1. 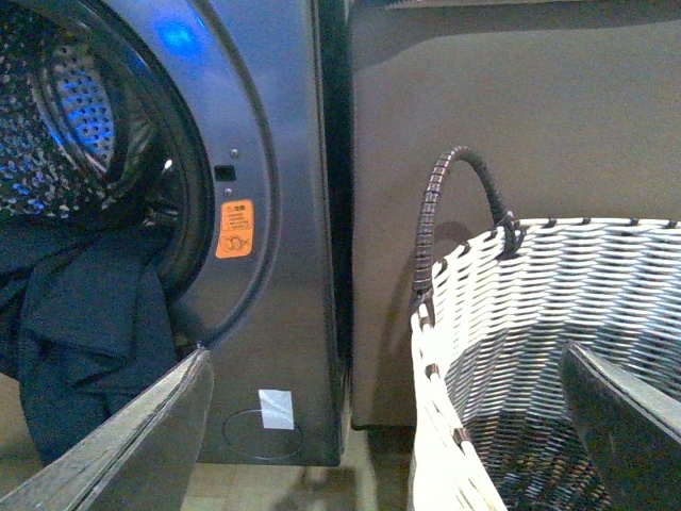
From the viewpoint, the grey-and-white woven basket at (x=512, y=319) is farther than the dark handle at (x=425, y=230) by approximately 0.160 m.
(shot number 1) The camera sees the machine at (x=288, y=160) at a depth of 0.373 m.
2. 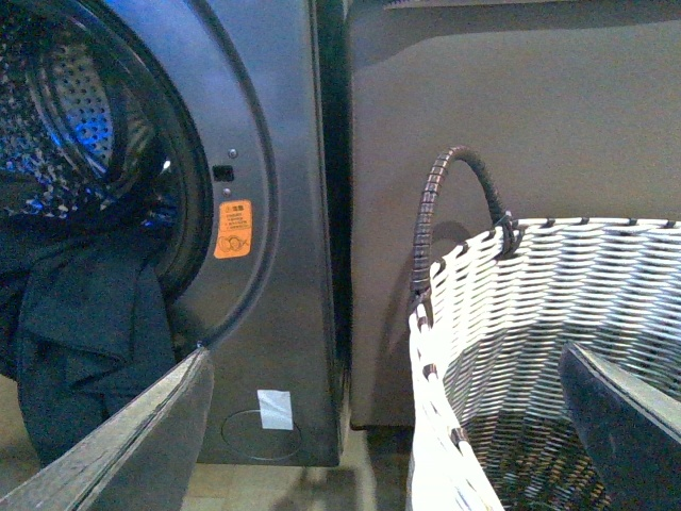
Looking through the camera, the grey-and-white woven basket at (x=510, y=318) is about 0.420 m away.
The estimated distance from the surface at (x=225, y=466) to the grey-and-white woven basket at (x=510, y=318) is 0.470 m.
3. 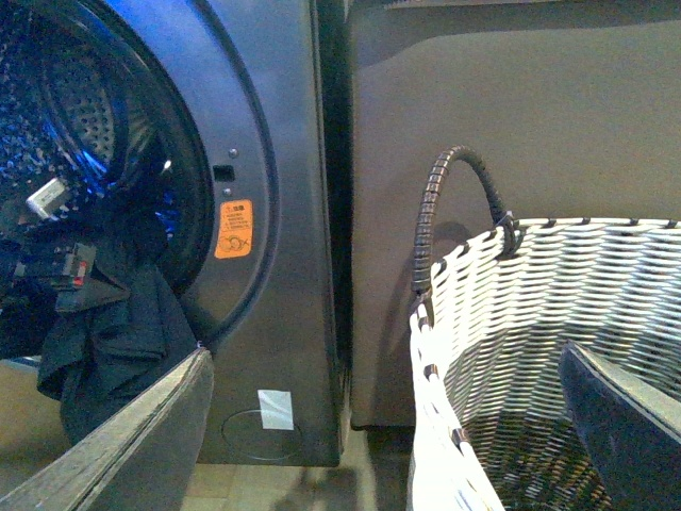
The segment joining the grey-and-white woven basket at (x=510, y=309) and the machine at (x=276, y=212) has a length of 0.245 m.
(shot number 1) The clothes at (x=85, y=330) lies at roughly 0.441 m from the camera.
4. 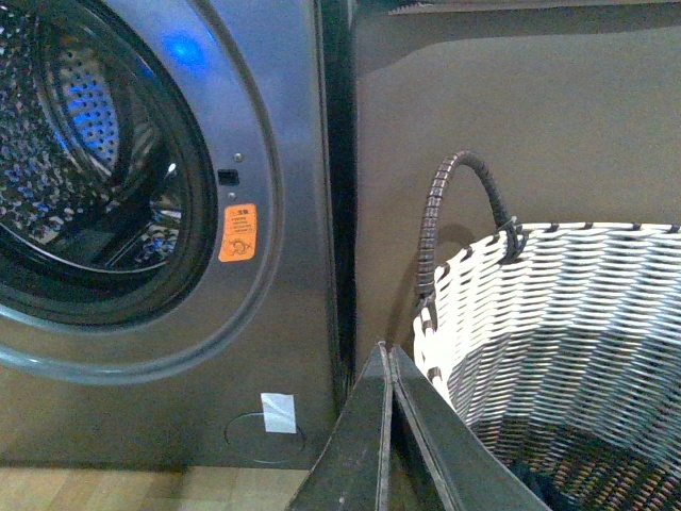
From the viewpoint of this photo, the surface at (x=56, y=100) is 0.764 m away.
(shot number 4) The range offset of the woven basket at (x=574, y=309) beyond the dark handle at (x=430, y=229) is 0.156 m.
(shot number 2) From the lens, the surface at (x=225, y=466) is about 0.626 m away.
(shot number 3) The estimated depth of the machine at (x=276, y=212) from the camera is 0.400 m.
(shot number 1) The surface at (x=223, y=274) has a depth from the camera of 0.441 m.
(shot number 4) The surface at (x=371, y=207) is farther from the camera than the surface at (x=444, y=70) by 0.069 m.
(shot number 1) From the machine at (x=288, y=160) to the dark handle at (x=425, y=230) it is 0.163 m.
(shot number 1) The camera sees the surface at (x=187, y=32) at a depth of 0.325 m.
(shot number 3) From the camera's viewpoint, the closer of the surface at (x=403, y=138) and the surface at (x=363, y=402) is the surface at (x=403, y=138).
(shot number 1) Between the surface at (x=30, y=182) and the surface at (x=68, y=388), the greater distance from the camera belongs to the surface at (x=30, y=182).
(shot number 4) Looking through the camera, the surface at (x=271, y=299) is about 0.448 m away.
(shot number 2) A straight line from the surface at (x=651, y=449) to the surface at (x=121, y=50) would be 0.407 m long.
